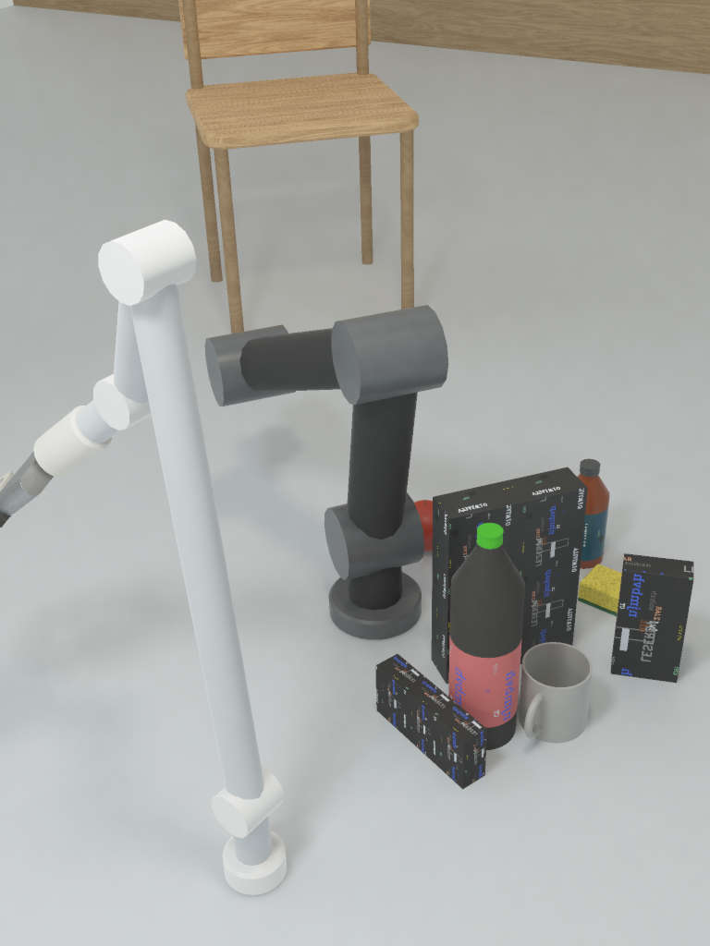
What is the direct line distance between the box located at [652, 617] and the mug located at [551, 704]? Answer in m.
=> 0.19
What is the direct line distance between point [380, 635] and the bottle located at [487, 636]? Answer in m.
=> 0.30
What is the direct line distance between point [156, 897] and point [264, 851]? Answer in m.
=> 0.13
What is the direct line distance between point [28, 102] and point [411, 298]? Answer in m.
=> 2.52
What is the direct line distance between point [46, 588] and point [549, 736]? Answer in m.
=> 0.80
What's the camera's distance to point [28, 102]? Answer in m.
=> 4.31
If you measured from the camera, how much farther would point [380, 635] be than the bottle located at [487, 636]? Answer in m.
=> 0.28
